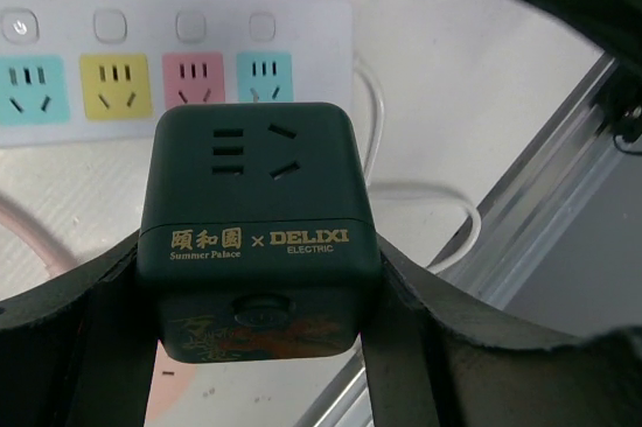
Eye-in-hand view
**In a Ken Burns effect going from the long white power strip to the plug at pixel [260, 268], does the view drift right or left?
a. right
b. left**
a.

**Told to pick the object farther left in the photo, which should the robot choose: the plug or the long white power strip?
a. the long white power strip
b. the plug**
a.

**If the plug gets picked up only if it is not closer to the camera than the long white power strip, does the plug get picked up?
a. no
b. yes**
a.

